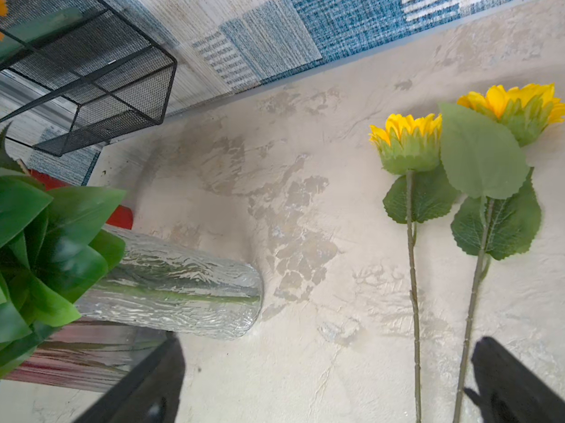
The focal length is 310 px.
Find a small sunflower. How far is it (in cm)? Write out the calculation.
Position in the image: (408, 142)
Edges: (374, 145), (439, 144)
Apparent size = sqrt((439 - 374)^2 + (145 - 144)^2) = 65 px
Physical size ≈ 6.2 cm
Depth = focal length * physical size / apparent size = 310 * 6.2 / 65 = 29.6 cm
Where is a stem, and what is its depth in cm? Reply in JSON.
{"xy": [481, 270], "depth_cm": 27.0}
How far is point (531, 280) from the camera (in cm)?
25.4
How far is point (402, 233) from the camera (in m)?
0.320
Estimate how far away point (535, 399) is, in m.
0.070
